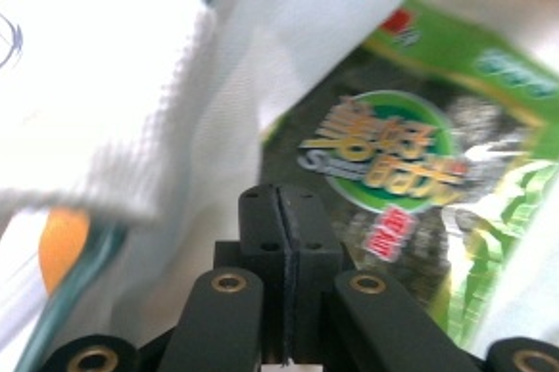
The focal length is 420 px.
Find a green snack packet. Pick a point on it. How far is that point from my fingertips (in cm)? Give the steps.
Where the fingertips would meet: at (283, 237), depth ≈ 11.2 cm
Green snack packet: at (427, 137), depth ≈ 15.5 cm
Ahead = object depth − fingertip depth = 15.5 − 11.2 = 4.3 cm
Right of the fingertips ≈ 5.8 cm
Down from the fingertips ≈ -3.7 cm
Total distance = √(ahead² + right² + down²) = √(4.3² + 5.8² + (-3.7)²) = 8.1 cm
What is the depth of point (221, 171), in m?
0.150
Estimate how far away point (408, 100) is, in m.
0.159
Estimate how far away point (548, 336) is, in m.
0.151
